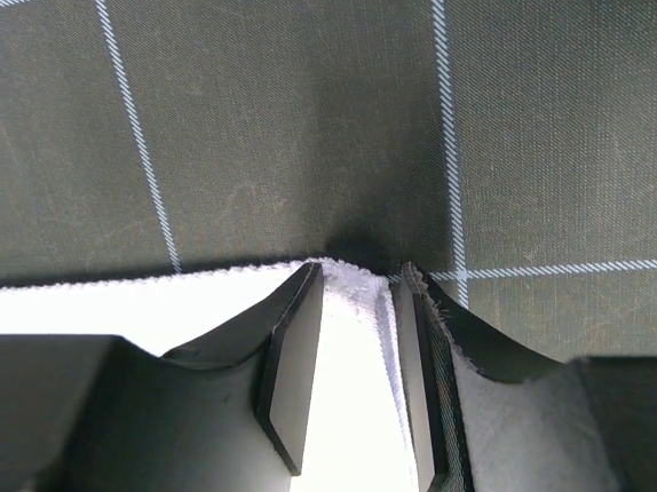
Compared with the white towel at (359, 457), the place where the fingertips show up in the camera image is higher.
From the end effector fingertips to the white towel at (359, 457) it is 7.9 centimeters.
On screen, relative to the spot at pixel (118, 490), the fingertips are higher.
